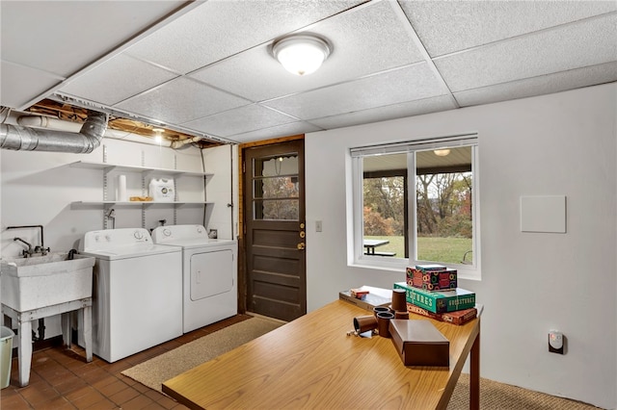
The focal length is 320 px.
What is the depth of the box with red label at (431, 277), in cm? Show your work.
Endpoints: (405, 278), (457, 279)
Actual span ≈ 28.8 cm
Apparent span = √((457 − 405)² + (279 − 278)²) = 52 px
Depth = focal length × actual span ÷ apparent span = 320 × 28.8 ÷ 52 = 177.2 cm
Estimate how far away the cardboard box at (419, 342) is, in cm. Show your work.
Endpoints: (392, 341), (449, 341)
Actual span ≈ 21.3 cm
Apparent span = 449 − 392 = 57 px
Depth = focal length × actual span ÷ apparent span = 320 × 21.3 ÷ 57 = 119.6 cm
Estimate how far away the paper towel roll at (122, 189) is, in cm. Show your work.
Endpoints: (122, 174), (121, 201)
Actual span ≈ 30.2 cm
Apparent span = √((122 − 121)² + (201 − 174)²) = 27 px
Depth = focal length × actual span ÷ apparent span = 320 × 30.2 ÷ 27 = 357.9 cm
